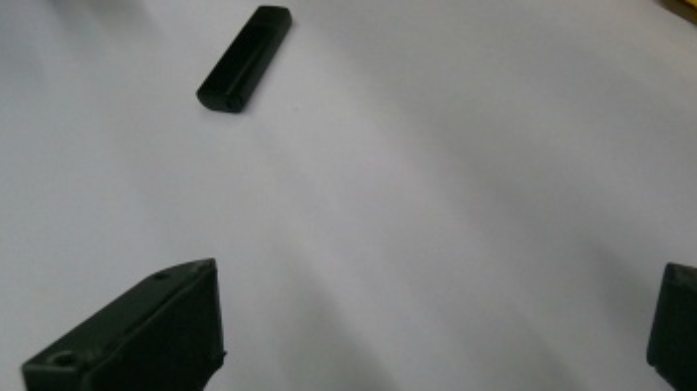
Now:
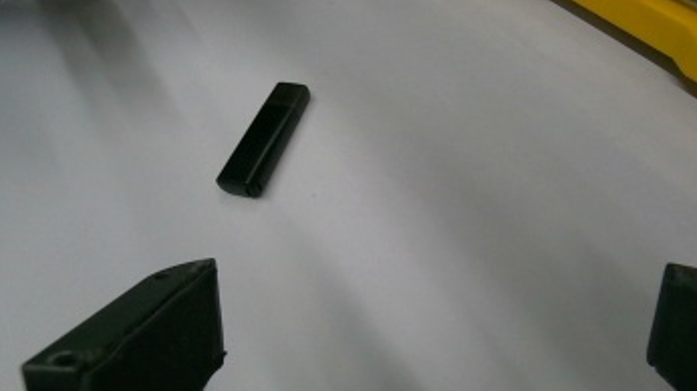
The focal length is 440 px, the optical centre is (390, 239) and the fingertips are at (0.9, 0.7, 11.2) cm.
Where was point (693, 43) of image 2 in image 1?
out of view
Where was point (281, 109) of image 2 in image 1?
[262, 30]
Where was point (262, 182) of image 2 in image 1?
[244, 96]
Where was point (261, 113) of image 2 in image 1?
[242, 32]
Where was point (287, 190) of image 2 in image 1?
[269, 104]
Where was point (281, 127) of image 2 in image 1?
[262, 46]
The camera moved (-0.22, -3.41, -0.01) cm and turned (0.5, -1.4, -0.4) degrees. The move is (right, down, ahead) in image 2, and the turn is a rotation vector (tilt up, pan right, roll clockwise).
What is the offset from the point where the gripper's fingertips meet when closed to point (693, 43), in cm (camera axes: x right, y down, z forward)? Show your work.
Same point in image 1: out of view, so can't triangulate
Depth ~ 17.1 cm
Right of the camera ~ 12.0 cm
Down from the camera ~ -7.7 cm
From the fingertips = (right, down, depth) - fingertips = (12.0, -7.7, 17.1) - (0.9, 0.7, 11.2) = (11.1, -8.4, 5.9) cm
Is that point where the fingertips would close? no
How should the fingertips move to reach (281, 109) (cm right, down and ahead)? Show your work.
Same point in image 1: (262, 30)
Lens distortion: small
Corrected for the turn = (262, 30) rotated by (-0.5, 1.4, 0.4) degrees = (276, 35)
Disparity in y = 35 - 109 = -74 px
Pixels from centre = 35 - 239 = -204 px
Depth = (focal length * move down - pixels from centre * move ahead) / disparity = (440 * (-3.41) - (-204) * (-0.01)) / (-74) = (-1500.4 - 2.04) / (-74) = -1502.44 / (-74) = 20.3 cm
Right of the camera = (x - centre x) * depth / focal length = (281 - 390) * 20.3 / 440 = -5.0 cm
Down from the camera = (y - centre y) * depth / focal length = (109 - 239) * 20.3 / 440 = -6.0 cm
From the fingertips = (right, down, depth) - fingertips = (-5.0, -6.0, 20.3) - (0.9, 0.7, 11.2) = (-5.9, -6.7, 9.1) cm
Is that point where the fingertips would close? no
